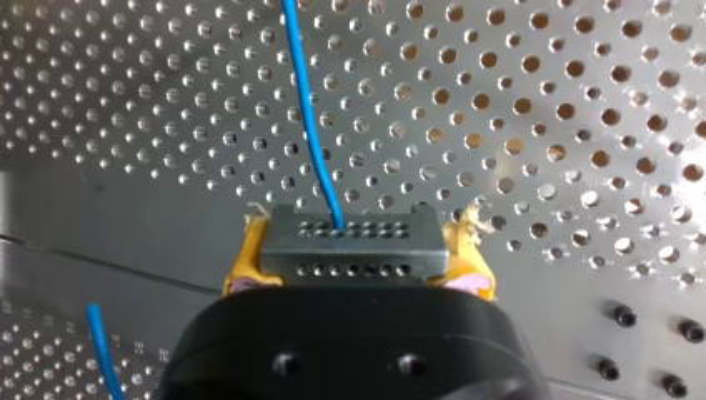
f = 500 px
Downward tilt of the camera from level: 70 deg
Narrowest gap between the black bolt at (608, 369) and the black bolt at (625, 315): 20 mm
